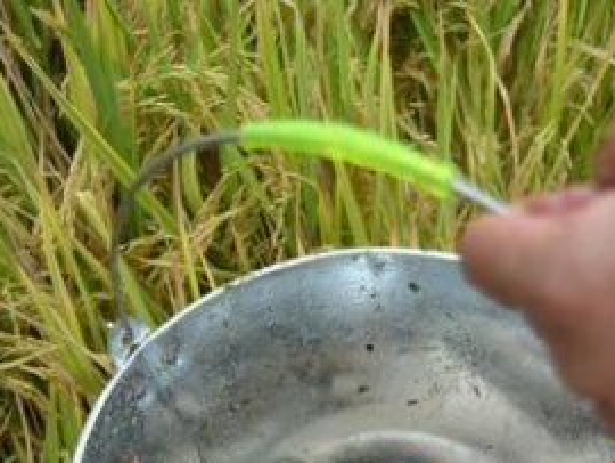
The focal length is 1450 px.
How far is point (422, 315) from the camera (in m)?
0.751
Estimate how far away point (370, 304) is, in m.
0.741
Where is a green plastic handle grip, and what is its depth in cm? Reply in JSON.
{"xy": [351, 149], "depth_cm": 52.1}
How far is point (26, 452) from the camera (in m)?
0.763
